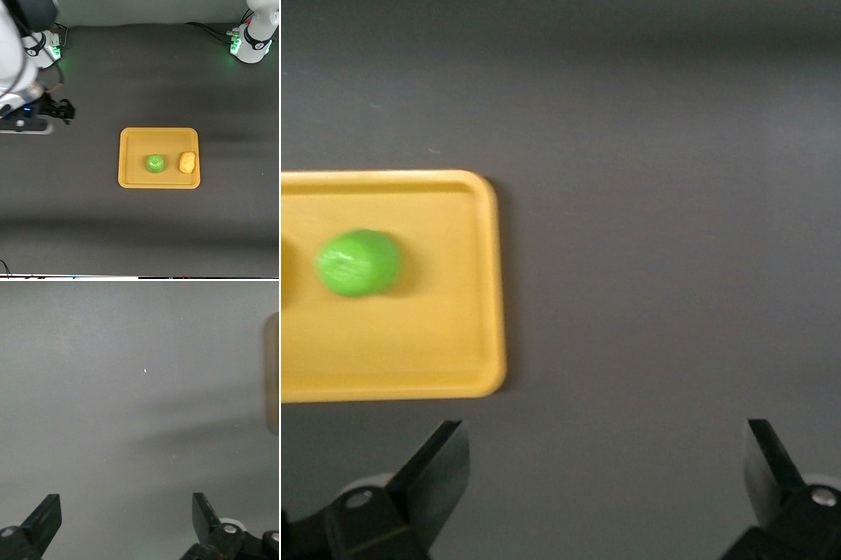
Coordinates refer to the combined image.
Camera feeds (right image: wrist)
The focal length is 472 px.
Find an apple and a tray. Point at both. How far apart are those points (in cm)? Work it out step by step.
Apple: at (359, 265), depth ~ 50.7 cm
Tray: at (420, 343), depth ~ 57.1 cm
Gap across the image ~ 10.2 cm
Depth gap = 57.1 - 50.7 = 6.4 cm
Total distance = sqrt(gap across the image**2 + depth gap**2) = sqrt(10.2**2 + 6.4**2) = 12.0 cm
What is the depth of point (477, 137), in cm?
54.2
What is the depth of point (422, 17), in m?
0.52
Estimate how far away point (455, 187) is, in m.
0.54
